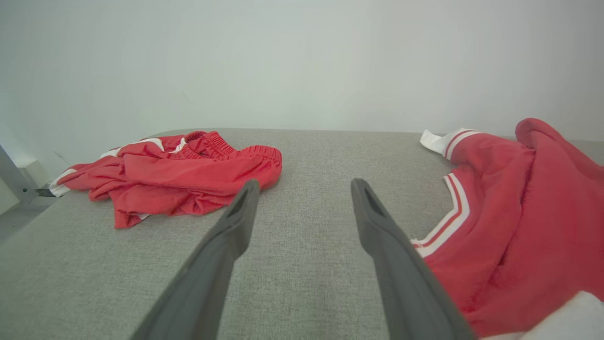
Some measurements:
[request] I'm checking: point (98, 99) further than 1000 mm from the camera? Write 1 for yes and 0 for no.
[reply] 0
[request] Camera-wise, point (334, 179) or point (496, 75), which is closer? Tell me briefly.
[reply] Should be point (334, 179).
[request] Point (98, 99) and point (164, 267): distance (mm)? Tell me briefly.
[reply] About 654 mm, straight-line.
[request] Estimate depth: point (445, 173). (in mm) Answer in a sentence.
[reply] I'd estimate 306 mm.
